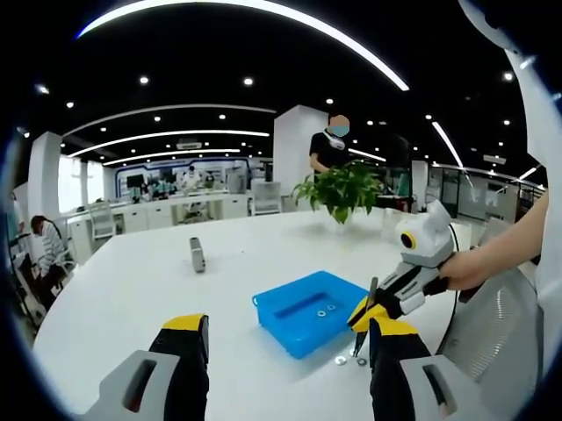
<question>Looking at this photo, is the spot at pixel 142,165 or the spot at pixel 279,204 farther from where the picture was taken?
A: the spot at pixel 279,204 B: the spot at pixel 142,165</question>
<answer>B</answer>
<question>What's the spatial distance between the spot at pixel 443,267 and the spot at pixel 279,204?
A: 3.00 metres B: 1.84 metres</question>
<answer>A</answer>
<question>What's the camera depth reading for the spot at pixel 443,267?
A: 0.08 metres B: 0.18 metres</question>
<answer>B</answer>
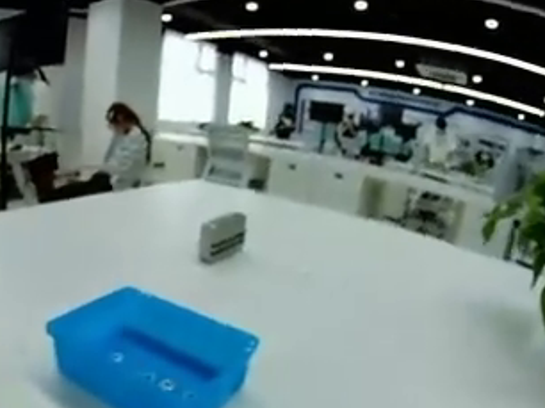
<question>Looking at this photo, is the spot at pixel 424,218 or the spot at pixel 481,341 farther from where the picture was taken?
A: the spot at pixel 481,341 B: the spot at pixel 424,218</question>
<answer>B</answer>
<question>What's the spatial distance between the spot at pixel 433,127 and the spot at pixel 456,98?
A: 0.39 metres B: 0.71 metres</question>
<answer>B</answer>
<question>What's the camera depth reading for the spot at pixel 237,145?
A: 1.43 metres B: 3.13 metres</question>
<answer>B</answer>
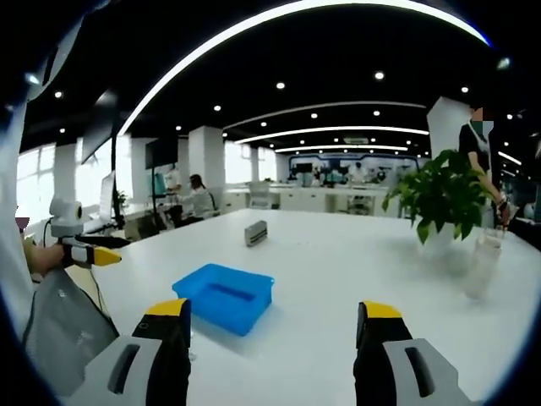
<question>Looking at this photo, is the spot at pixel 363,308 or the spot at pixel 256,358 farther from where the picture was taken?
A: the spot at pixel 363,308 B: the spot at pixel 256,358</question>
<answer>B</answer>
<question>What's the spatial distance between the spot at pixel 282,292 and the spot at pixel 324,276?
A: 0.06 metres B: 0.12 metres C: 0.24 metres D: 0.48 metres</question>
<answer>B</answer>
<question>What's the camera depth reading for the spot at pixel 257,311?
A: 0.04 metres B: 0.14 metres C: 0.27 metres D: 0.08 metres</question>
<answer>C</answer>
